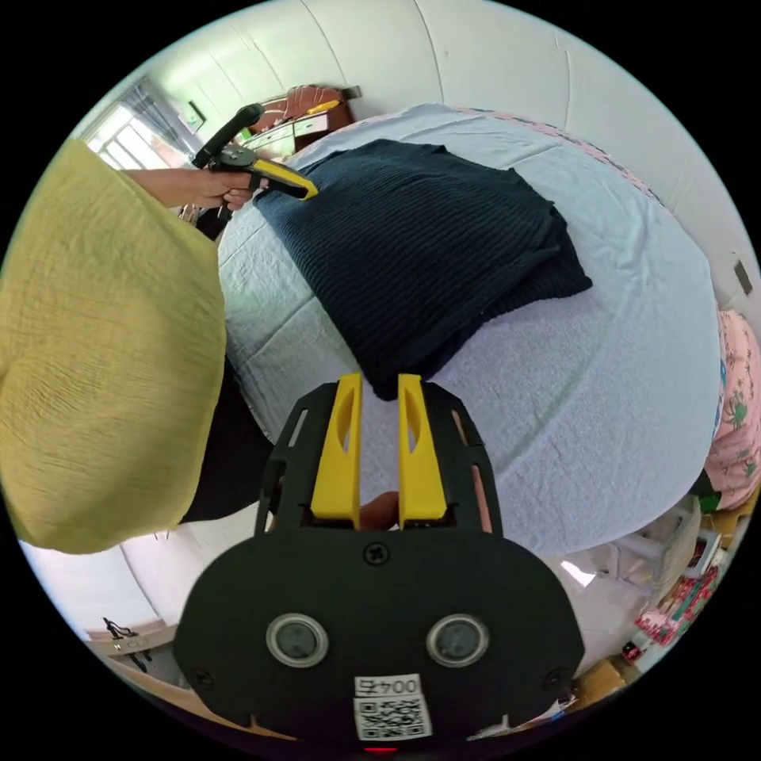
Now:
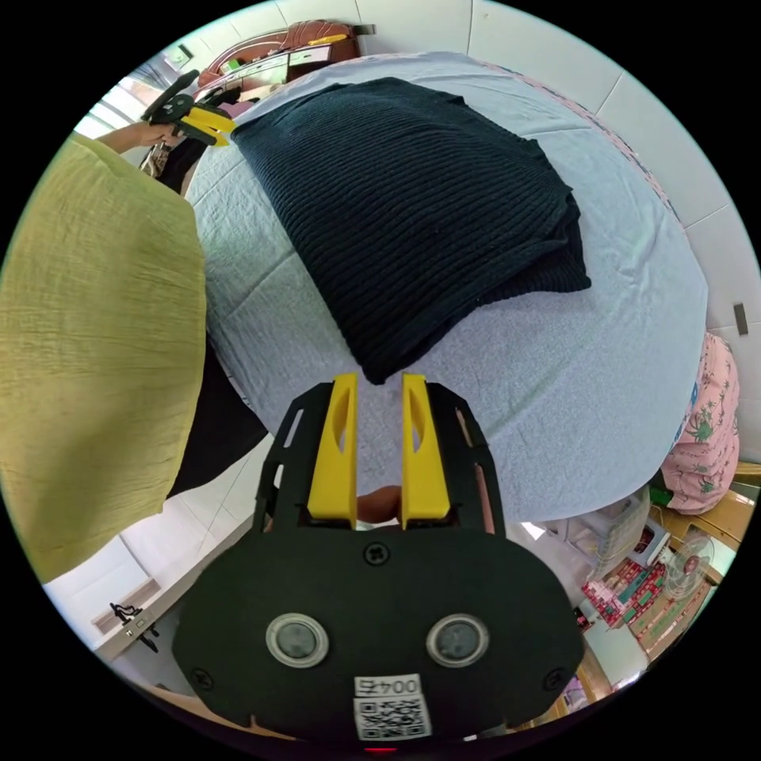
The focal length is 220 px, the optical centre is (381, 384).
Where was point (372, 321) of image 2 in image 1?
[383, 345]
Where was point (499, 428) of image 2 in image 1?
[529, 443]
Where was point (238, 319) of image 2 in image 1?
[262, 357]
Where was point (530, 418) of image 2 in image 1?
[561, 428]
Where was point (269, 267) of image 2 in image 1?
[291, 311]
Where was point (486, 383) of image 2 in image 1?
[506, 396]
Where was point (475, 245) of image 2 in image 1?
[472, 267]
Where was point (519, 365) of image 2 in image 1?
[538, 373]
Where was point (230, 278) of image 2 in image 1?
[257, 322]
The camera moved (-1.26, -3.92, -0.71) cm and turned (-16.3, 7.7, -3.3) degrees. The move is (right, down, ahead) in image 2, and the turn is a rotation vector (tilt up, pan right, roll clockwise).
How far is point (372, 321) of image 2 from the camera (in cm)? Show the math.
Match in image 1: (383, 345)
Lens distortion: small
Without the rotation = (383, 345) rotated by (16.3, -7.7, 3.3) degrees = (356, 274)
Disparity in y = 274 - 321 = -47 px
Pixels from centre = 274 - 384 = -110 px
Depth = (focal length * move down - pixels from centre * move ahead) / disparity = (220 * (-3.92) - (-110) * (-0.71)) / (-47) = (-862.4 - 78.1) / (-47) = -940.5 / (-47) = 20.0 cm
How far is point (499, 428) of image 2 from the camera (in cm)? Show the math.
Match in image 1: (529, 443)
Lens distortion: too large to triangulate
Depth by eye ~ 21.9 cm
